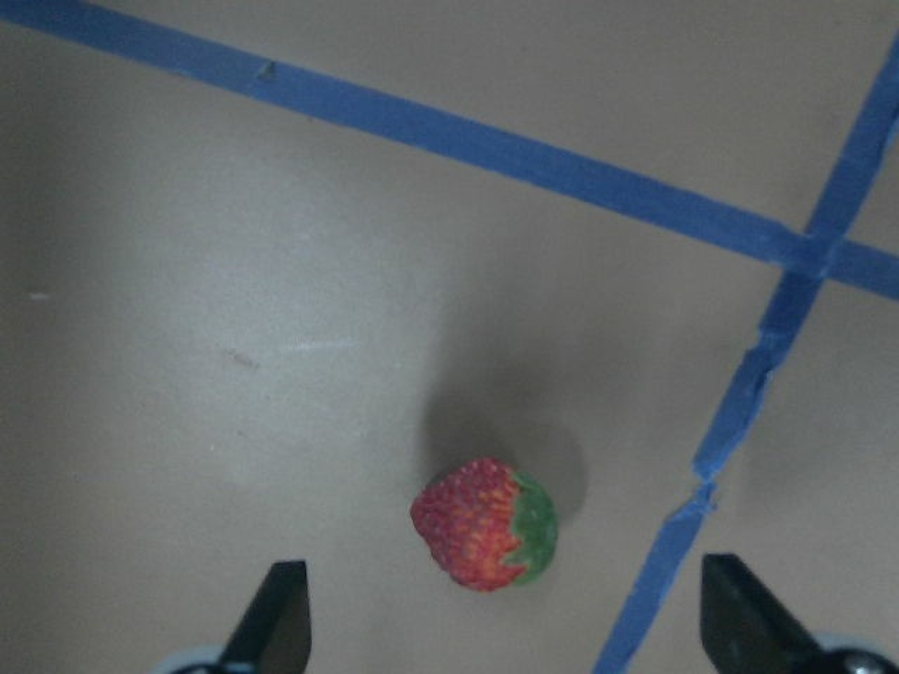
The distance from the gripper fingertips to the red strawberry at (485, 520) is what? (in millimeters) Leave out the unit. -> 18
